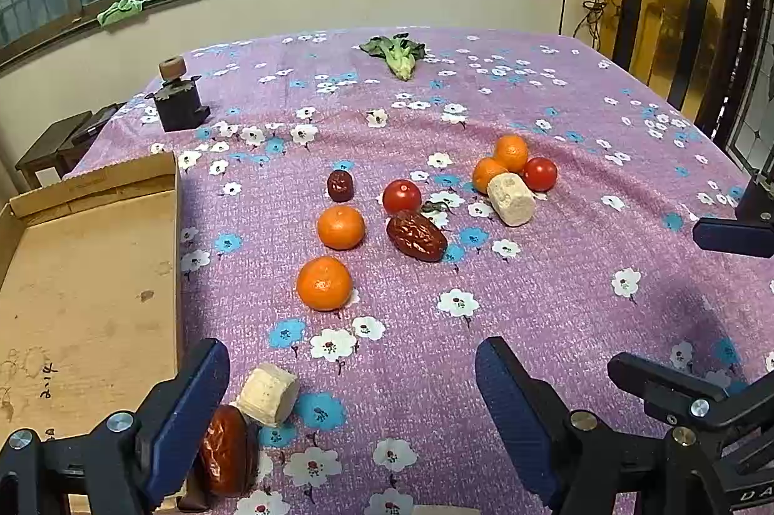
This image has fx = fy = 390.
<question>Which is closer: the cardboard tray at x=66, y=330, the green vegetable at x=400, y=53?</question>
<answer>the cardboard tray</answer>
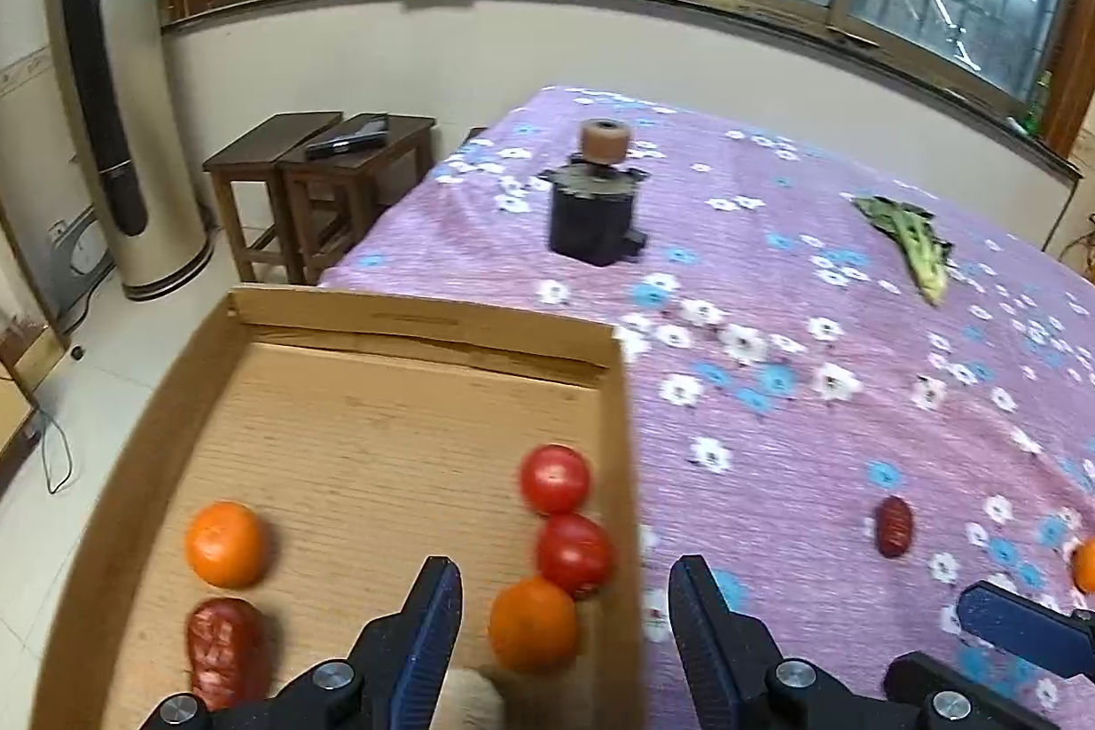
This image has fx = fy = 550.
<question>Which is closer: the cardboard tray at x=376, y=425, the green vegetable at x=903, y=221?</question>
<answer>the cardboard tray</answer>
